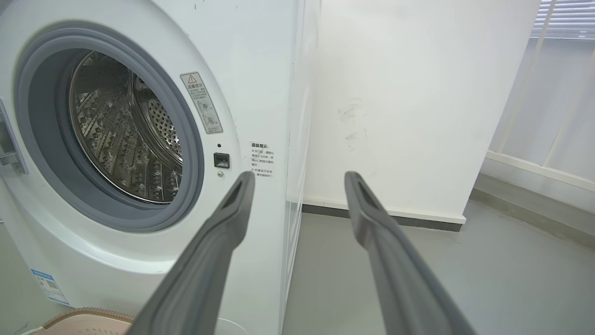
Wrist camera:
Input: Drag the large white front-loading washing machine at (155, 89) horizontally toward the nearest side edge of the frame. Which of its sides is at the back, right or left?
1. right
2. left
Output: 1
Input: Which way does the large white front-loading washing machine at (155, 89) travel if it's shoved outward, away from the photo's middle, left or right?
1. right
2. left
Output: 2
